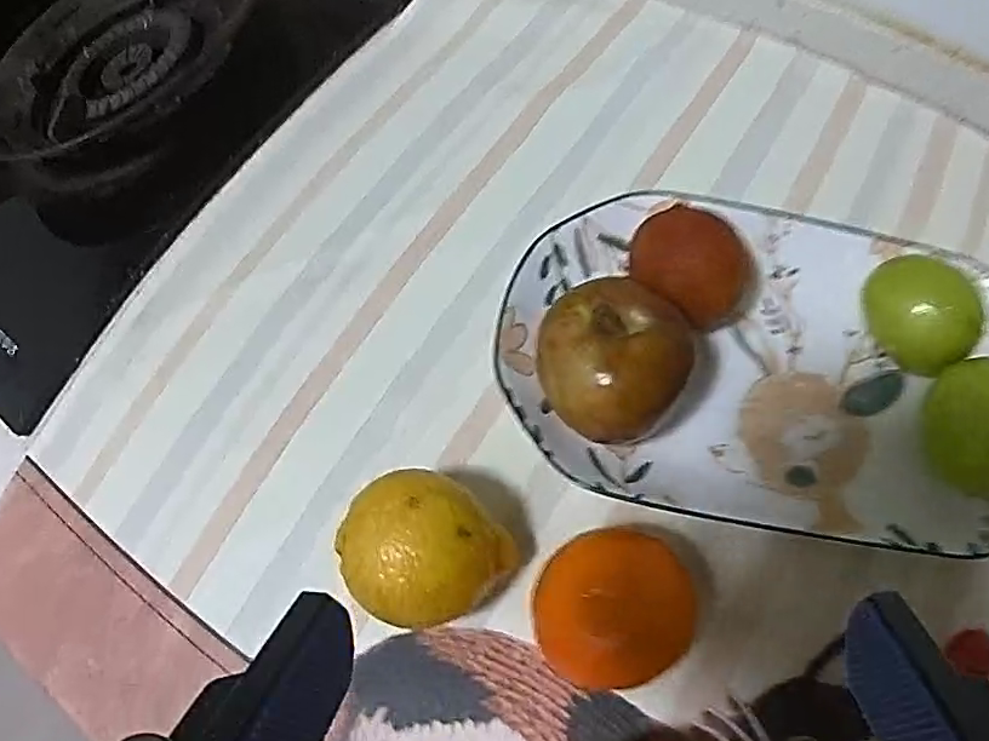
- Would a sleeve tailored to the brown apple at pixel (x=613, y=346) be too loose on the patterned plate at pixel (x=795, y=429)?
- no
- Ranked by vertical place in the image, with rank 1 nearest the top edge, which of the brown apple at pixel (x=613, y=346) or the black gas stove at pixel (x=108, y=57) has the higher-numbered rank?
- the brown apple
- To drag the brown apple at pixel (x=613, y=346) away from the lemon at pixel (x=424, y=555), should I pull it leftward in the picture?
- no
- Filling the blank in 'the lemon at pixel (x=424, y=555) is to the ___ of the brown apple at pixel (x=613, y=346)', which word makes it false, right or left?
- right
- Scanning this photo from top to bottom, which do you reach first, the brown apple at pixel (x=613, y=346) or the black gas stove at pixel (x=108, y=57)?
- the black gas stove
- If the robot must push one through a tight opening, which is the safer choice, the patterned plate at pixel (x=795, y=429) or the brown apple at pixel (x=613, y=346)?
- the brown apple
